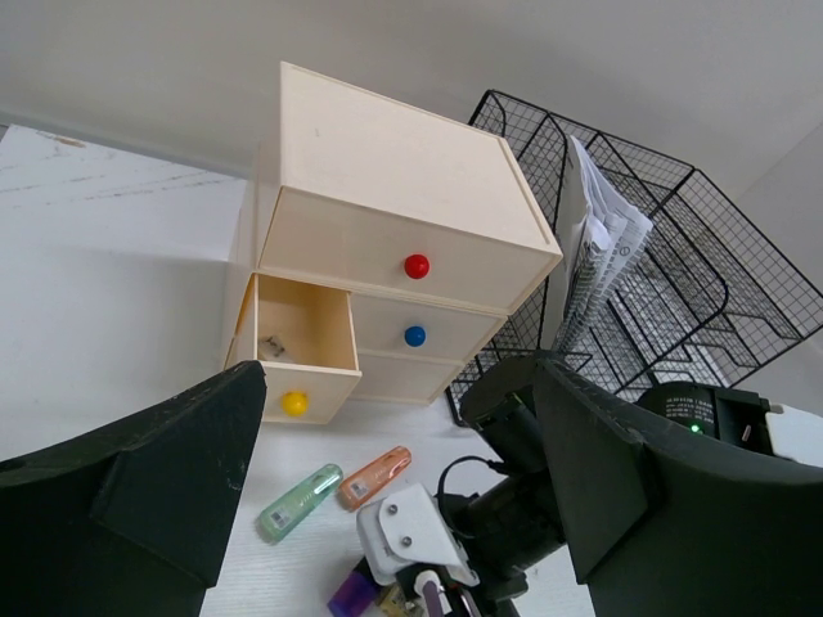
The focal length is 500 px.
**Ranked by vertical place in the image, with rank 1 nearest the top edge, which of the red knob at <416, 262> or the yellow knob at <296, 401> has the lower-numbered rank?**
the red knob

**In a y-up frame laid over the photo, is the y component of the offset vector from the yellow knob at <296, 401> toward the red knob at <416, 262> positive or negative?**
positive

